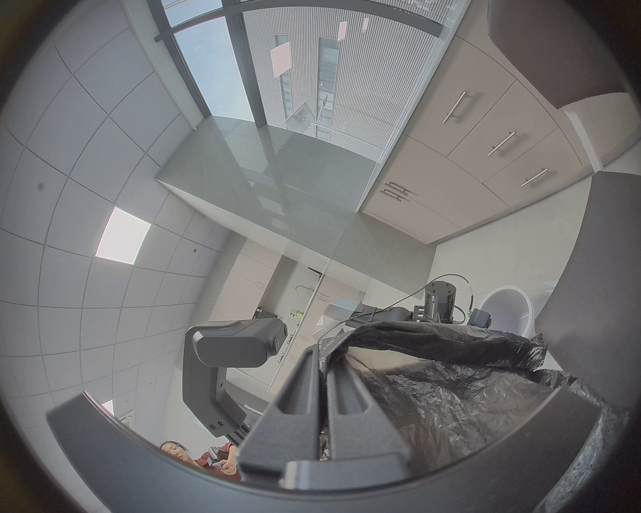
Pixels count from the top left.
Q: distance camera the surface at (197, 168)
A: ~1.34 m
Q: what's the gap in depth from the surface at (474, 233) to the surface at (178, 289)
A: ~1.35 m
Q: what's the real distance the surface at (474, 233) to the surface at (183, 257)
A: ~3.37 m
